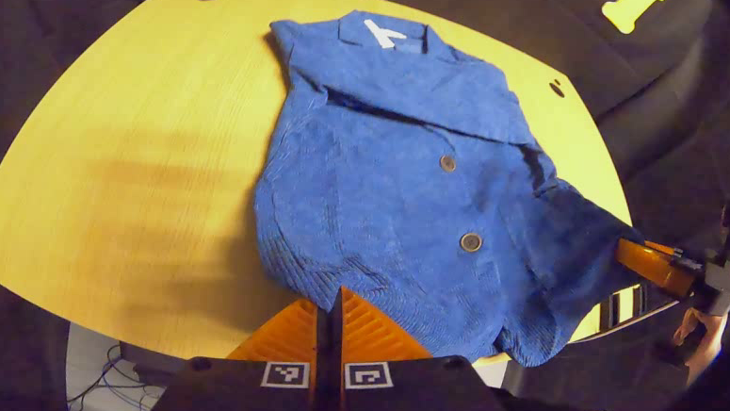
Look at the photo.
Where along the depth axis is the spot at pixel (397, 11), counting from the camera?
Roughly 0.510 m.
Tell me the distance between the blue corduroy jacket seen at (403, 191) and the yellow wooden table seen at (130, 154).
Roughly 0.301 m.
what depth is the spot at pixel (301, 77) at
Roughly 0.325 m.
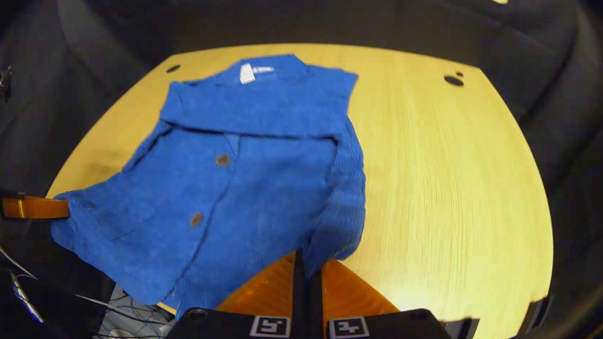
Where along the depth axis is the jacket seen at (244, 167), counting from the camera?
Roughly 0.324 m.
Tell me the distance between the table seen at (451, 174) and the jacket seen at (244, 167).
Roughly 0.310 m.
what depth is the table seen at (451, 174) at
Roughly 0.292 m.
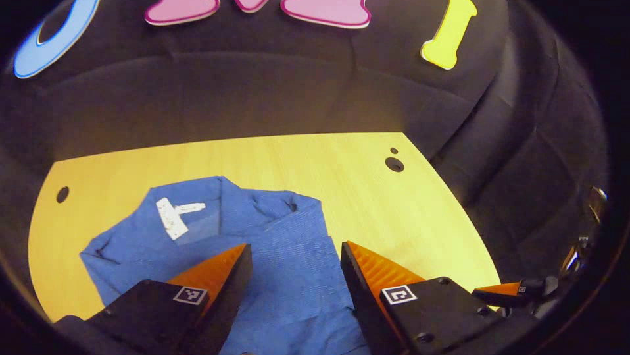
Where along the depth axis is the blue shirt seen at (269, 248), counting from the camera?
Roughly 0.294 m.
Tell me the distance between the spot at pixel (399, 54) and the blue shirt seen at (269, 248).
Roughly 0.435 m.
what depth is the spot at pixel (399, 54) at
Roughly 0.300 m.
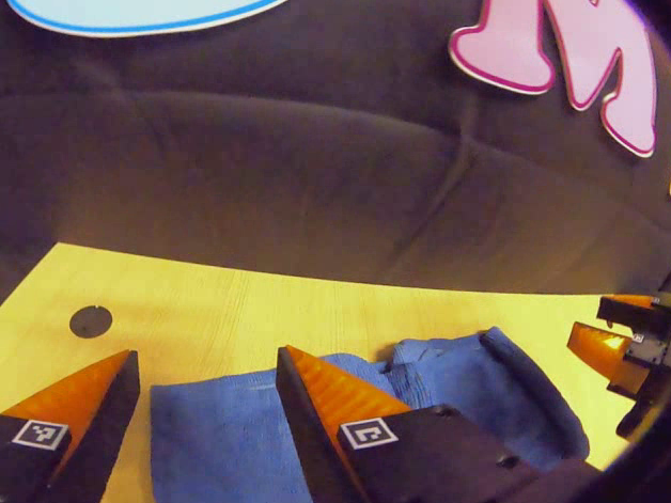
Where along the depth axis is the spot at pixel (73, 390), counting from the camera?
Roughly 0.082 m.
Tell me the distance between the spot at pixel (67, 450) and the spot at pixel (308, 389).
Roughly 0.082 m.
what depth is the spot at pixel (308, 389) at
Roughly 0.114 m.
